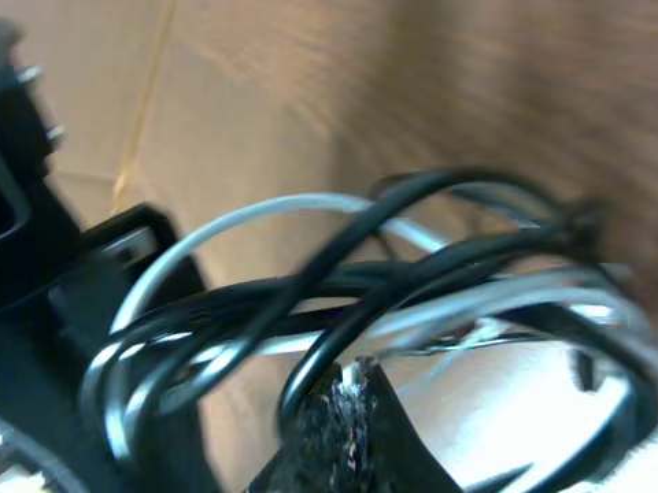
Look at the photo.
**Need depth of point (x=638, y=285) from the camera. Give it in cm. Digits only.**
17.3

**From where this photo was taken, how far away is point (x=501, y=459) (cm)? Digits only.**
21.0

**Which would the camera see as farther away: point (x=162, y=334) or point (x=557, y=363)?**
point (x=557, y=363)

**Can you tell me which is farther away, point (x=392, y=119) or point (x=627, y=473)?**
point (x=392, y=119)

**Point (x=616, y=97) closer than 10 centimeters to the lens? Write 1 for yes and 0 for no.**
0

